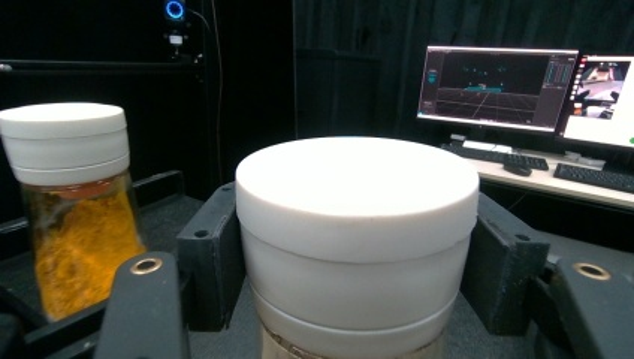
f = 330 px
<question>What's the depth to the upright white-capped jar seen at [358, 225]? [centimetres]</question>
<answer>6 centimeters</answer>
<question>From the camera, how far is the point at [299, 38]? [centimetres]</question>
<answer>242 centimeters</answer>
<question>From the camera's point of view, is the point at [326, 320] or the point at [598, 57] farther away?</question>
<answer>the point at [598, 57]</answer>
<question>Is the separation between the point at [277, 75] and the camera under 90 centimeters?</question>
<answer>nope</answer>
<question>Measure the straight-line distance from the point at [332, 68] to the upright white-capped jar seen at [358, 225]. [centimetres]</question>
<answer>172 centimeters</answer>
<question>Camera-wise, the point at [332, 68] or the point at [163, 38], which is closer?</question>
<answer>the point at [163, 38]</answer>
